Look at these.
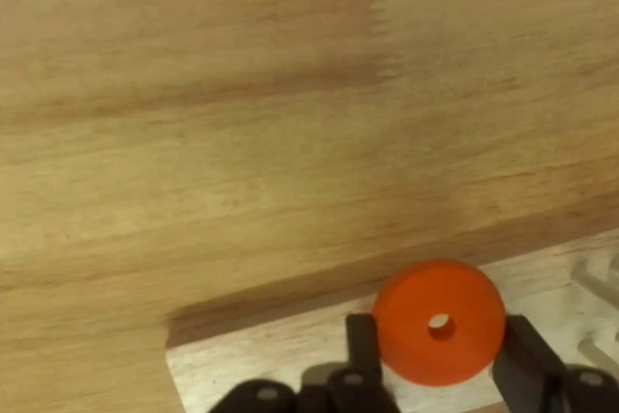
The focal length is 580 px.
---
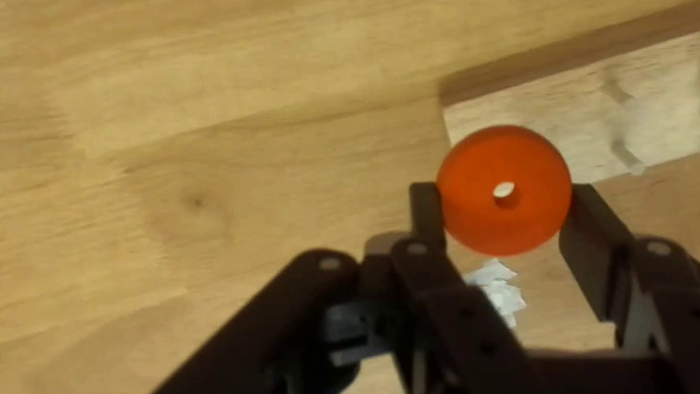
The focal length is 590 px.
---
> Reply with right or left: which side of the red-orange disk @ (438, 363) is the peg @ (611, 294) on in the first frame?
right
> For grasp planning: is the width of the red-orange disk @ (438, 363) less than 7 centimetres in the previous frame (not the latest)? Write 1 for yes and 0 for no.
1
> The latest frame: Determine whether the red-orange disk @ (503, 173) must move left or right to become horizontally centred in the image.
left
